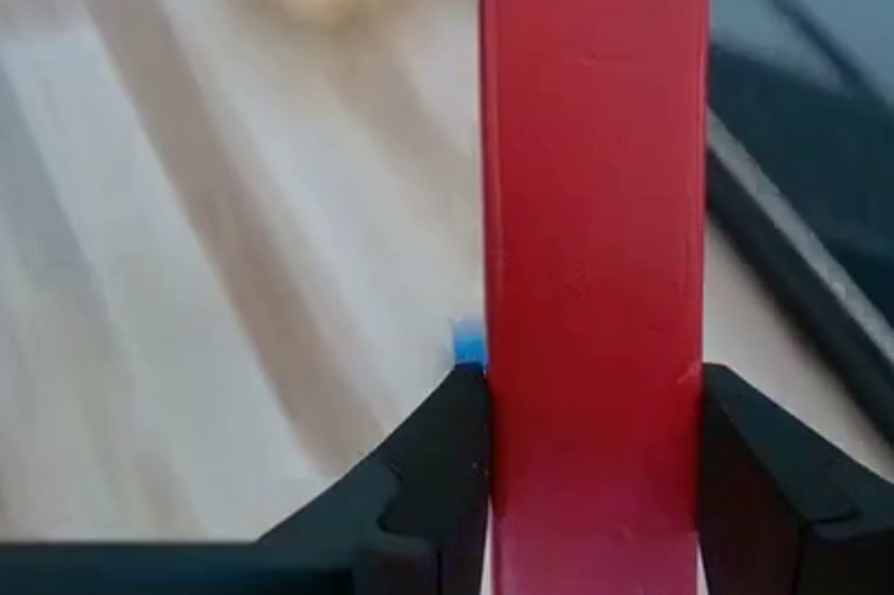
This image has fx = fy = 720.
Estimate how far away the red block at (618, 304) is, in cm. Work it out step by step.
Physical size ≈ 2.9 cm
Endpoints: (489, 304), (699, 304)
Apparent size = 699 - 489 = 210 px
Depth = focal length × physical size / apparent size = 720 × 2.9 / 210 = 9.9 cm
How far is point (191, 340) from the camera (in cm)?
28.1
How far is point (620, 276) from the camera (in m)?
0.10
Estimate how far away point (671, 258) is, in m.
0.10
